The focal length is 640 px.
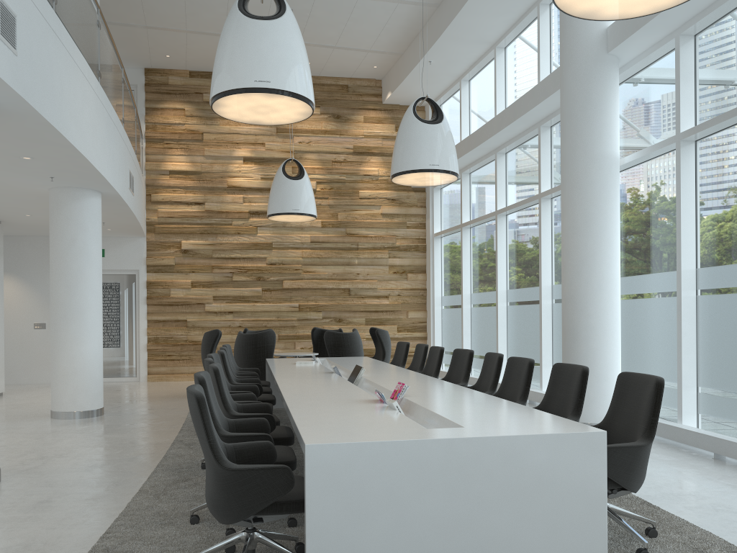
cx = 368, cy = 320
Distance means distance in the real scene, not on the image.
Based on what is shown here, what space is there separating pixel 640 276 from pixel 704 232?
1153 millimetres

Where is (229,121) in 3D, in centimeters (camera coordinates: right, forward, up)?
(-302, 1392, 435)

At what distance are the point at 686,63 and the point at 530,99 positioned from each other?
2826mm

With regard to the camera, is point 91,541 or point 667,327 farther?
point 667,327

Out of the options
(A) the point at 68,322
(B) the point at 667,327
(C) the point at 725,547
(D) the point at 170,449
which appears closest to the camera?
(C) the point at 725,547

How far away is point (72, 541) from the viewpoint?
3.79 meters

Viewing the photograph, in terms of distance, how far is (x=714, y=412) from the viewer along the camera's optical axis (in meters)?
6.36

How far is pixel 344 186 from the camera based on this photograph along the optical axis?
46.9 feet

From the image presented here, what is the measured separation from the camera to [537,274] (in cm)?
1019

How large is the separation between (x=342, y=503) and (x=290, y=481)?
0.90 feet

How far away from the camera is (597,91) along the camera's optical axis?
7.22 m

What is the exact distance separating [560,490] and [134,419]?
6719 mm

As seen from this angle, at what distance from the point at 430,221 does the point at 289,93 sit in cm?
946

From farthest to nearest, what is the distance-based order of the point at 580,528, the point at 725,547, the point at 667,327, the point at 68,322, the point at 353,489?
the point at 68,322
the point at 667,327
the point at 725,547
the point at 580,528
the point at 353,489

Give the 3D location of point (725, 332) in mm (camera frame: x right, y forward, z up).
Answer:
(3464, 6199, -112)

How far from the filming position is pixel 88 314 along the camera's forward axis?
8.63 m

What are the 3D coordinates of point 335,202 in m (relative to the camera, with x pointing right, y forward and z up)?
(-0.75, 14.24, 2.63)

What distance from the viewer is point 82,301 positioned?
28.1 ft

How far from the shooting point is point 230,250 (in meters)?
13.9

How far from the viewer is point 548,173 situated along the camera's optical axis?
972 cm

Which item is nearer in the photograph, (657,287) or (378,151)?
(657,287)

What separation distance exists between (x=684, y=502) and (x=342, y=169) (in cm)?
1118
